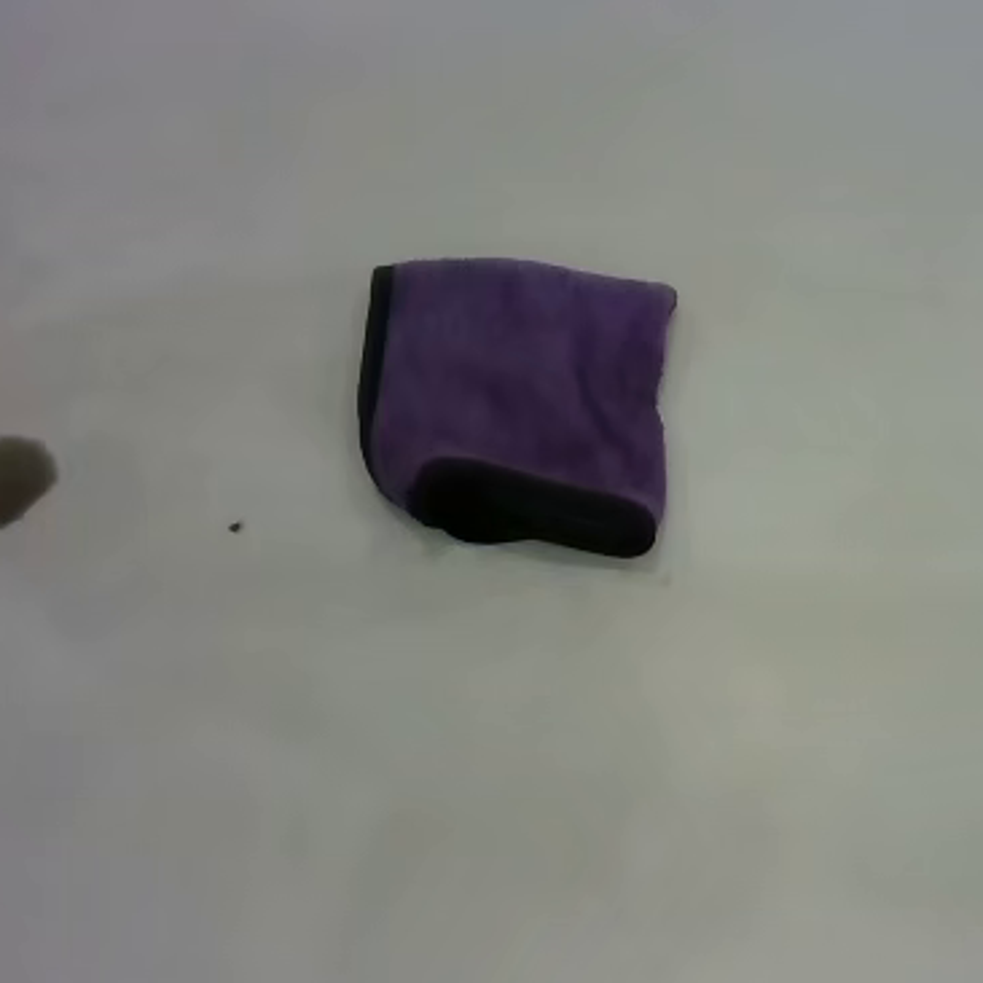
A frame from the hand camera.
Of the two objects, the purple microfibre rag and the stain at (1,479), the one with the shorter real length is the stain.
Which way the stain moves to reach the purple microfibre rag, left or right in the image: right.
